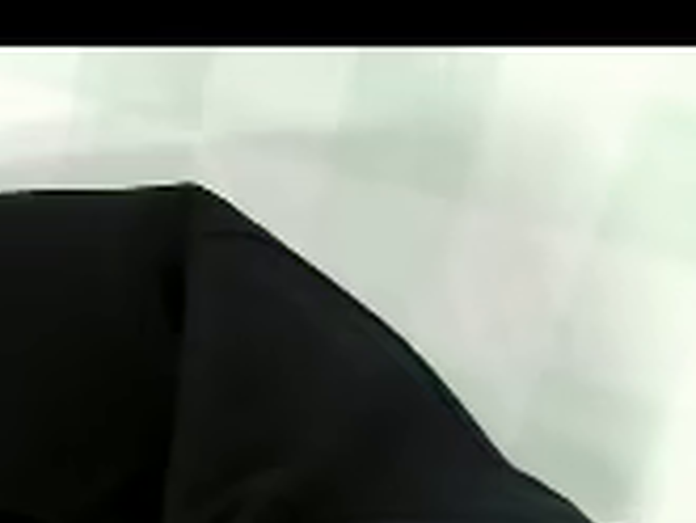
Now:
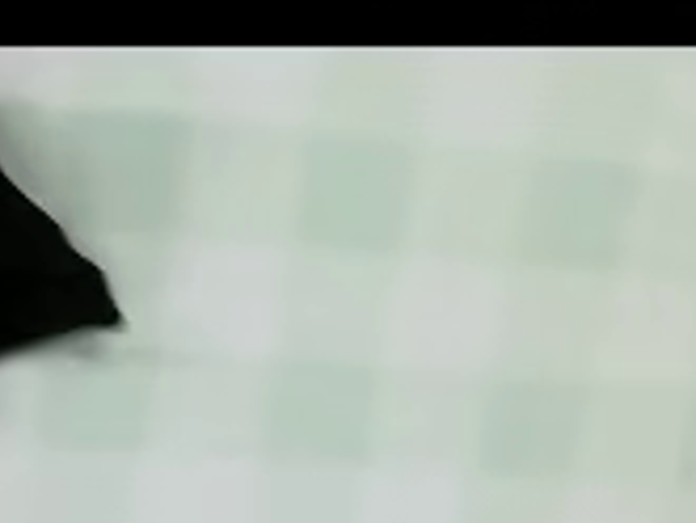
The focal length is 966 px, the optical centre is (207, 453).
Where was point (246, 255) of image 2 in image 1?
out of view
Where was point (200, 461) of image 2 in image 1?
out of view
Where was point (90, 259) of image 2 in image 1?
out of view
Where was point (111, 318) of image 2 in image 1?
out of view
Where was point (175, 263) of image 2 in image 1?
out of view
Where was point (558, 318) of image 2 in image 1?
out of view
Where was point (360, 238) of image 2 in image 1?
out of view
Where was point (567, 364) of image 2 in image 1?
out of view
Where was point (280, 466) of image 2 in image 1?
out of view
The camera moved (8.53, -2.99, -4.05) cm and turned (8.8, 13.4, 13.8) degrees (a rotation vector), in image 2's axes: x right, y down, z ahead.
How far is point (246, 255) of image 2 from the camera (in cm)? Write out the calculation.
In image 1: out of view, so can't triangulate
Depth by eye ≈ 33.5 cm
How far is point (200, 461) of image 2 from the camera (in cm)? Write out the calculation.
In image 1: out of view, so can't triangulate
Depth by eye ≈ 35.4 cm
